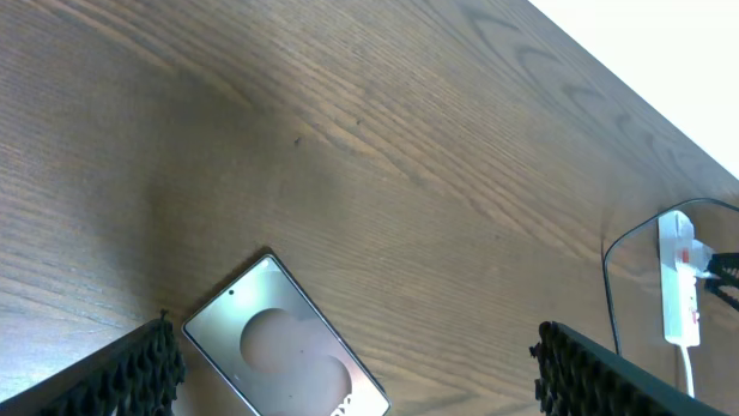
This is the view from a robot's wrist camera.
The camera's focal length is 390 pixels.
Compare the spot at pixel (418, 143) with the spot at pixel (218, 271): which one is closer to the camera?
the spot at pixel (218, 271)

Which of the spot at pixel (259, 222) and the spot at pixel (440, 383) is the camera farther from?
the spot at pixel (440, 383)

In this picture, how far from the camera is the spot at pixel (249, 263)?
29.4 cm

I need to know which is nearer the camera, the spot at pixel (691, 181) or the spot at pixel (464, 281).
the spot at pixel (464, 281)

